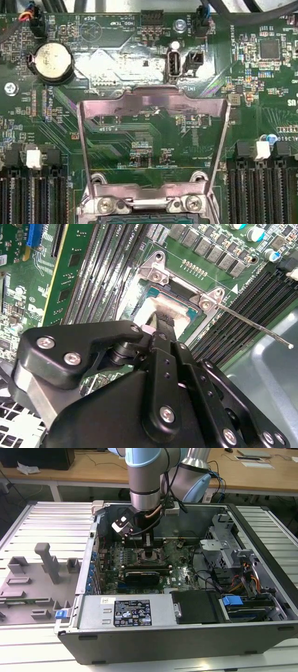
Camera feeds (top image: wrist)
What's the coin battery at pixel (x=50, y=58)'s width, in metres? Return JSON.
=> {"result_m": 0.024}
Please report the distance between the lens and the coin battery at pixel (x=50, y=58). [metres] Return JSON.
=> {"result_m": 0.174}
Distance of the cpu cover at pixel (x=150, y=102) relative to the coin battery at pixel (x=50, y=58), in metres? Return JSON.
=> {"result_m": 0.059}
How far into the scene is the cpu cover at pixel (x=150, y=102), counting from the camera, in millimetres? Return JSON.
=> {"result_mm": 179}
